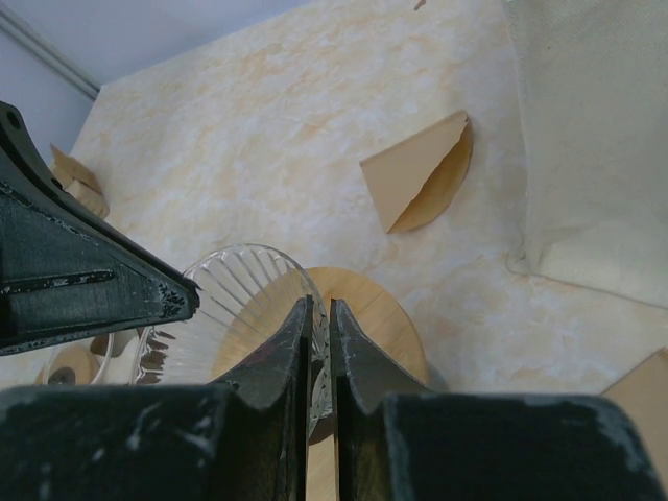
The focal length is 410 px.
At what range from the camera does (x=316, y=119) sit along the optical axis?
49.6cm

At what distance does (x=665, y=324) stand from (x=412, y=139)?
25.9cm

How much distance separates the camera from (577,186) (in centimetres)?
23.0

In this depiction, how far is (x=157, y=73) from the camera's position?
75.3 cm

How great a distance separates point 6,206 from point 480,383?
0.961ft

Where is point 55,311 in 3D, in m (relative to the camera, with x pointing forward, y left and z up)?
(0.163, 0.112, -0.023)

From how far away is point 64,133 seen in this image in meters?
0.83

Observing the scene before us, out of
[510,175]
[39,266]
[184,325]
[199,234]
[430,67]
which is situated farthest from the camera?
[199,234]

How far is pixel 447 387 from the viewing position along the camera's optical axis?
0.30 meters

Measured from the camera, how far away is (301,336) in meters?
0.10

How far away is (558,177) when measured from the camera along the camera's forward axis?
0.22 metres

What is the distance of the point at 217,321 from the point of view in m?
0.19

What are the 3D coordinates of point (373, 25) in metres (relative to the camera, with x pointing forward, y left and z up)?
(0.522, -0.050, 0.293)

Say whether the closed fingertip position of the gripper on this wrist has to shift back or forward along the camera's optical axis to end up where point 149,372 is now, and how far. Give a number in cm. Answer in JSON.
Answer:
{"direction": "forward", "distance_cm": 2.7}

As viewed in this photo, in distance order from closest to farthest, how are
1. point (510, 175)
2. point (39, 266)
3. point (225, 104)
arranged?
point (39, 266) < point (510, 175) < point (225, 104)

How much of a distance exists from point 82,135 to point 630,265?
90.0cm

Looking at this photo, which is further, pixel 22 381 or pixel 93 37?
pixel 93 37

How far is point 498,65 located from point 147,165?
1.674ft

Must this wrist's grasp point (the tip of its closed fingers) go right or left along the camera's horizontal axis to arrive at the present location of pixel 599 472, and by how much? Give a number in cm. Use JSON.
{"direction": "right", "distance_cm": 2.4}

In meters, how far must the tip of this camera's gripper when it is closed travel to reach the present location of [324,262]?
0.25

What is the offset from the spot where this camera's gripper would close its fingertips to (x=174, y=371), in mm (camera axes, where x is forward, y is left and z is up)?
(35, 68, -33)

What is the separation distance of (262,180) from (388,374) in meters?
0.44

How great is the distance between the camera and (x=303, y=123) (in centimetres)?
50.4

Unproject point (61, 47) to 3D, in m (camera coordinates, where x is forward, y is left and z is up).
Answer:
(0.791, 0.534, 0.404)

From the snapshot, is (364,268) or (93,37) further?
(93,37)

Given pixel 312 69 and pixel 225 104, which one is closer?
pixel 312 69

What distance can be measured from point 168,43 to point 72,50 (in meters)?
0.22
